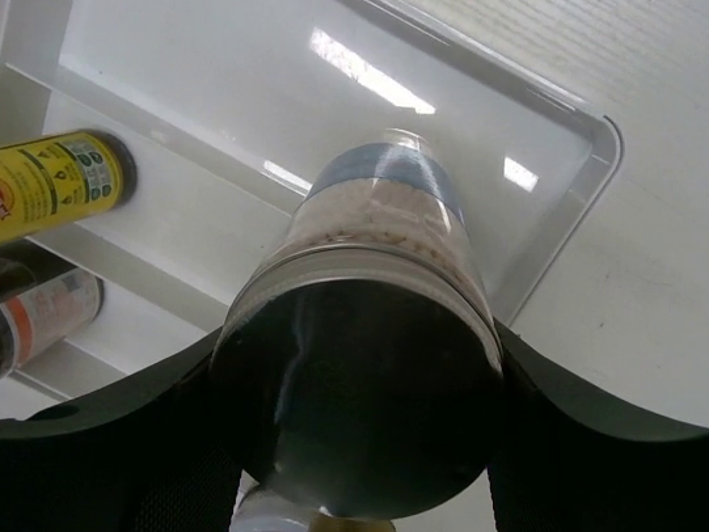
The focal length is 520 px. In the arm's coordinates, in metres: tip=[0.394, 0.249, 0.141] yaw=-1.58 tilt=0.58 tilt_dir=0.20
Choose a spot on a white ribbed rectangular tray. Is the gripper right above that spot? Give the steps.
White ribbed rectangular tray: at (603, 146)
Spot straight below the gripper: (368, 317)
Error right in the image ≈ 0.091 m
Error up in the image ≈ 0.040 m
Image right, in the arm's axes = (cos(yaw), sin(yaw)) = (cos(-1.58), sin(-1.58)) = (-0.009, -1.000)
Image up, in the arm's axes = (-sin(yaw), cos(yaw)) = (1.000, -0.009)
Move = error right × image right + error up × image up = 0.091 × (-0.009, -1.000) + 0.040 × (1.000, -0.009) = (0.039, -0.091) m
Target = tip + move = (0.394, 0.249) + (0.039, -0.091) = (0.433, 0.158) m
Distance to move = √(0.039² + (-0.091)²) = 0.099 m
Lined up (within 0.02 m)? 0.099 ≥ 0.02, so no
